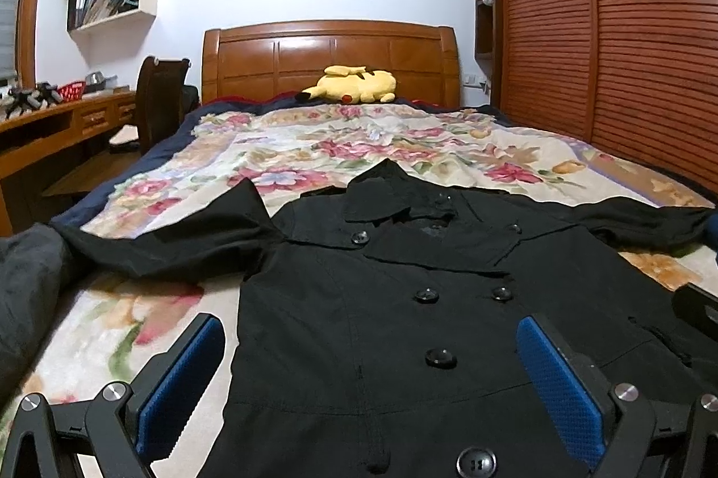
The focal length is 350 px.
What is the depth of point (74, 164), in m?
1.088
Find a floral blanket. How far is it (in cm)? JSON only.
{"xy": [115, 321], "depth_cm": 27.9}
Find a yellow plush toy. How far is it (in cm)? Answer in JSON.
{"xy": [342, 83], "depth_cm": 156.4}
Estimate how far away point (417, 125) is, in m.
1.297
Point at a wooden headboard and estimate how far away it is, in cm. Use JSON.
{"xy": [257, 62], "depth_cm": 162.2}
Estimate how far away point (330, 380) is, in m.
0.236
